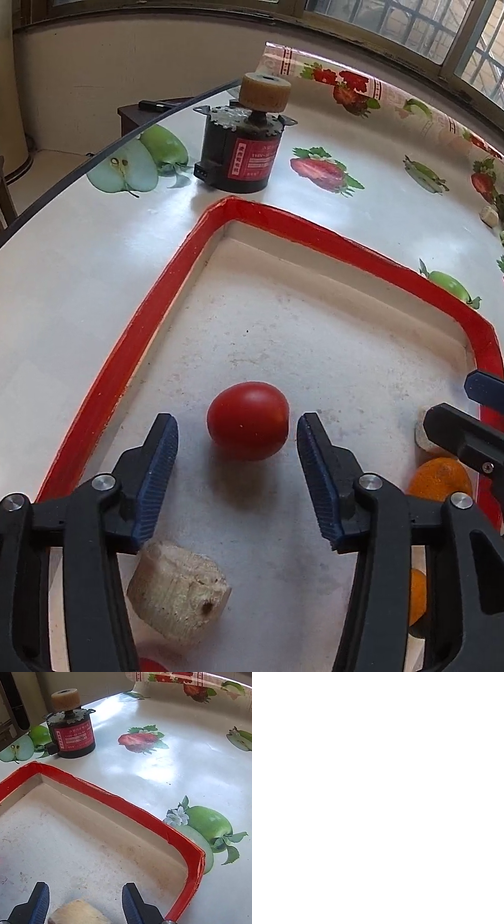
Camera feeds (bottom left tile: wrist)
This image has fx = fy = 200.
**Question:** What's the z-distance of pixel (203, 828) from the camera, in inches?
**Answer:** ~6.9 in

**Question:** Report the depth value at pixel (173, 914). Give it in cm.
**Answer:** ~10.5 cm

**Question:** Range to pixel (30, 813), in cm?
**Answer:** ~19.1 cm

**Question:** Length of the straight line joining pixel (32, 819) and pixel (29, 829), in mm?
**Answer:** ~13 mm

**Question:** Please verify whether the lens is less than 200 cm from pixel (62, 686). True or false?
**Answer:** true

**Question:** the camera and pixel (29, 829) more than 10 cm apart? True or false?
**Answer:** true

